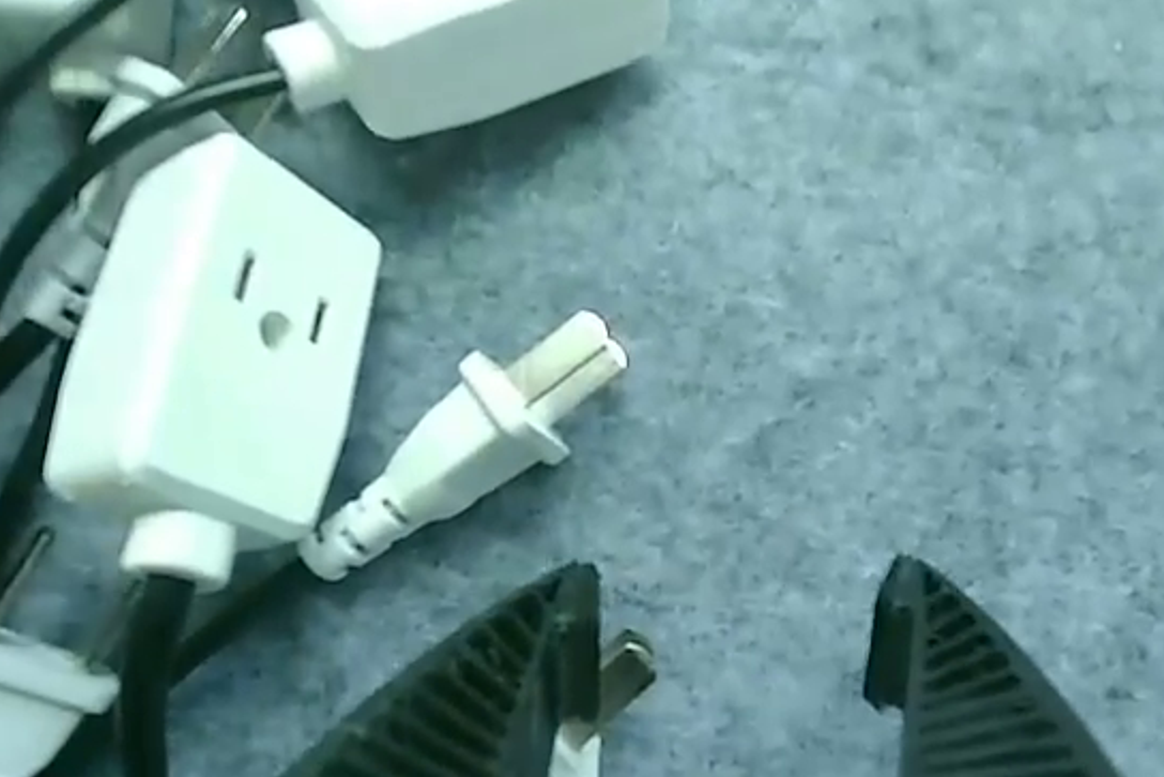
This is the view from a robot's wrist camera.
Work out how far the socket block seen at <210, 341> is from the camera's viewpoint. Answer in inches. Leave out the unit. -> 5
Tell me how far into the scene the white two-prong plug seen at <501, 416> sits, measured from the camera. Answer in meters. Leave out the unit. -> 0.13
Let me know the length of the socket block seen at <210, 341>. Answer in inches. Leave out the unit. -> 2
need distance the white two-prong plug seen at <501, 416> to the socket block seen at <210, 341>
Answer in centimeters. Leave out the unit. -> 4
